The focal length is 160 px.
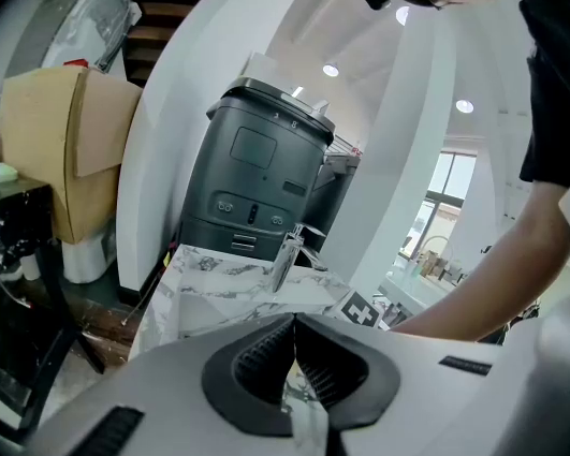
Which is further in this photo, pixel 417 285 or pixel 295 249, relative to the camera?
pixel 417 285

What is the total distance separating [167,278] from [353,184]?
70.2cm

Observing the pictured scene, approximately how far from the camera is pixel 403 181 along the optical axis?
0.45 metres

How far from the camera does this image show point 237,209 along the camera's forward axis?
0.64 m

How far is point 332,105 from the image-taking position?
420.4cm

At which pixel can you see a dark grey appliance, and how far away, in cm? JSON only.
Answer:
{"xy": [260, 172], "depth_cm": 61.6}

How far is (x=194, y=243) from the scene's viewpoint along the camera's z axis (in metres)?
0.63

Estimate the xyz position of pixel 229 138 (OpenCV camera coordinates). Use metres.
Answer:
(-0.207, -0.330, 0.546)

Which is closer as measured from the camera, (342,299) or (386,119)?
(342,299)

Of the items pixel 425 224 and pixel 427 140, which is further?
pixel 425 224

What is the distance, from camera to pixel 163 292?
194 millimetres

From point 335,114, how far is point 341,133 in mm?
649

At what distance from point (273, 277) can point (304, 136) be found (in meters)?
0.58

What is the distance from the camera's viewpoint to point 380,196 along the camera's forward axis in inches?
20.05

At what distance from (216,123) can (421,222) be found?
6.15 m

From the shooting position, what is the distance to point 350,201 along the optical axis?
64.9cm

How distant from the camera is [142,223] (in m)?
0.50

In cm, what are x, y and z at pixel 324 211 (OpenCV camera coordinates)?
(25.8, -10.6, 103.4)
